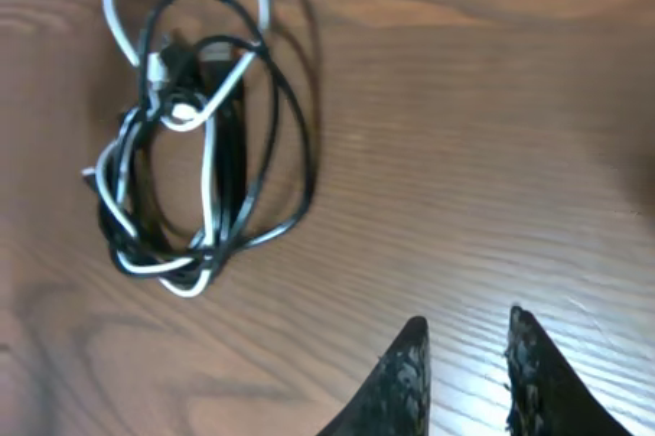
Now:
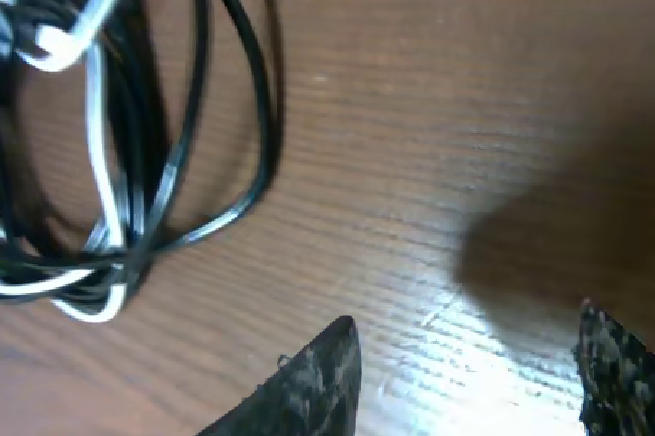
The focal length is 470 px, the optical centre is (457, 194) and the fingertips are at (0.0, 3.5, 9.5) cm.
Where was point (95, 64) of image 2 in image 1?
[210, 129]
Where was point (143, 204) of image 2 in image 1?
[229, 220]
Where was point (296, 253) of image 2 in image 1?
[335, 247]
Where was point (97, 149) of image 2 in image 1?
[205, 182]
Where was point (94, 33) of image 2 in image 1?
[213, 110]
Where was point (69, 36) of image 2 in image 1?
[198, 111]
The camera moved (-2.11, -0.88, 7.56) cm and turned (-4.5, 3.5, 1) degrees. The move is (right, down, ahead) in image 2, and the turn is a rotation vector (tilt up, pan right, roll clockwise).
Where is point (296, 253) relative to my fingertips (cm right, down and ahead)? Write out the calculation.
In image 1: (335, 247)
Lens distortion: small
Without the rotation = (335, 247) rotated by (4.5, -3.5, -1) degrees = (305, 213)
Disparity in y = 213 − 253 = -40 px
Pixels from centre = 213 − 194 = 19 px
Depth = (focal length × move down − pixels from centre × move ahead) / disparity = (470 × (-0.88) − 19 × 7.56) / (-40) = (-413.6 − 143.64) / (-40) = -557.24 / (-40) = 13.9 cm
Right of the camera = (x − centre x) × depth / focal length = (296 − 457) × 13.9 / 470 = -4.8 cm
Down from the camera = (y − centre y) × depth / focal length = (253 − 194) × 13.9 / 470 = 1.7 cm
Offset = (right, down, depth) − fingertips = (-4.8, 1.7, 13.9) − (0.0, 3.5, 9.5) = (-4.8, -1.8, 4.4) cm
Would closing now pinch that exact spot? no
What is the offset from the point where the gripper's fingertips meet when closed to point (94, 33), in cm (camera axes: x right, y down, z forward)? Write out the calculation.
In image 1: (213, 110)
Lens distortion: small
Without the rotation = (213, 110) rotated by (4.5, -3.5, -1) degrees = (169, 72)
Disparity in x = 169 − 94 = 75 px
Pixels from centre = 169 − 457 = -288 px
Depth = (focal length × move right − pixels from centre × move ahead) / disparity = (470 × (-2.11) − (-288) × 7.56) / 75 = (-991.7 − (-2177.28)) / 75 = 1185.58 / 75 = 15.8 cm
Right of the camera = (x − centre x) × depth / focal length = (94 − 457) × 15.8 / 470 = -12.2 cm
Down from the camera = (y − centre y) × depth / focal length = (33 − 194) × 15.8 / 470 = -5.4 cm
Offset = (right, down, depth) − fingertips = (-12.2, -5.4, 15.8) − (0.0, 3.5, 9.5) = (-12.2, -8.9, 6.3) cm
Would closing now pinch that exact spot? no
